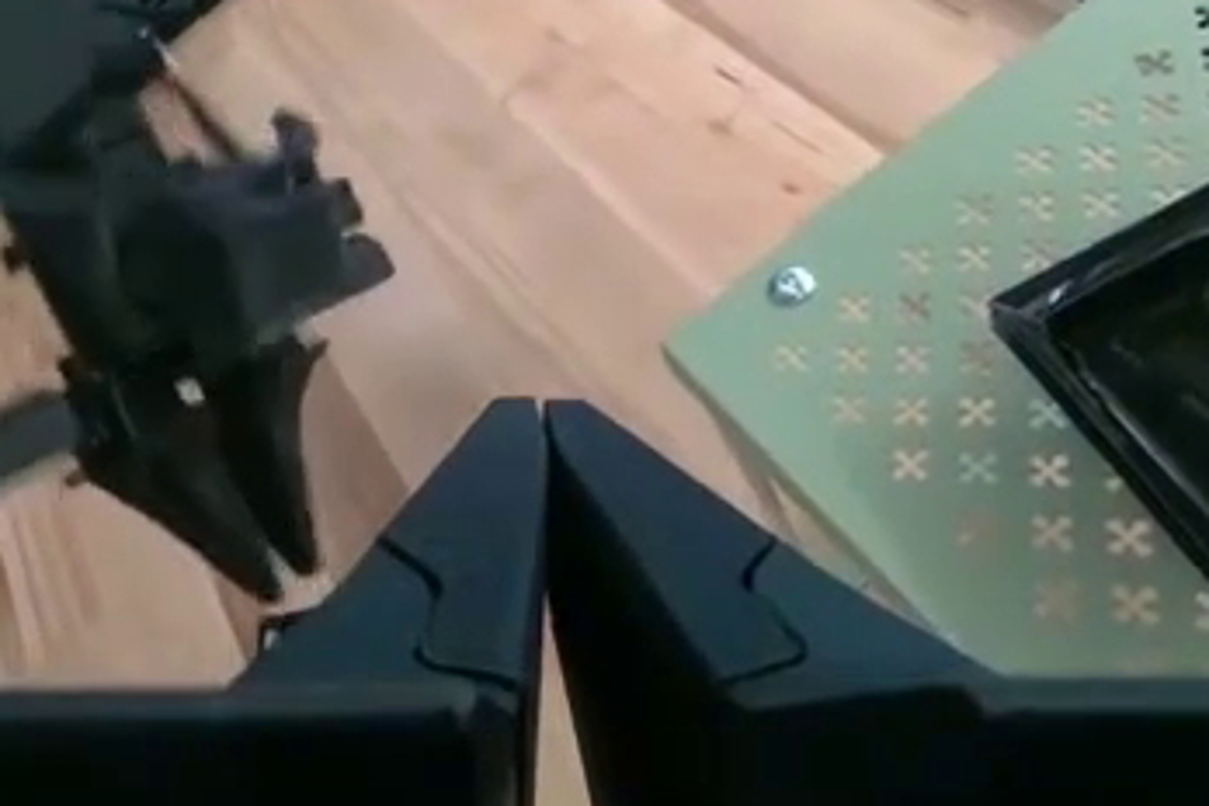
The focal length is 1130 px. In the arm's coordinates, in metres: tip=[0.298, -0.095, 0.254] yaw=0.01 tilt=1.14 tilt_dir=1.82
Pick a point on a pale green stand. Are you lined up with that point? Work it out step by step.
Pale green stand: pixel (1120, 144)
Where the gripper would land if lowered straight down: below the picture
Offset right in the picture ≈ 0.083 m
Offset up in the picture ≈ 0.106 m
Picture right, in the arm's axes = (cos(yaw), sin(yaw)) = (cos(0.01), sin(0.01)) = (1.000, 0.010)
Picture up, in the arm's axes = (-sin(yaw), cos(yaw)) = (-0.010, 1.000)
Move = offset right · picture right + offset up · picture up = 0.083 · (1.000, 0.010) + 0.106 · (-0.010, 1.000) = (0.082, 0.107) m
Target = tip + move = (0.298, -0.095) + (0.082, 0.107) = (0.380, 0.012) m
Distance to move = √(0.082² + 0.107²) = 0.135 m
Lined up (within 0.02 m)? 0.135 ≥ 0.02, so no
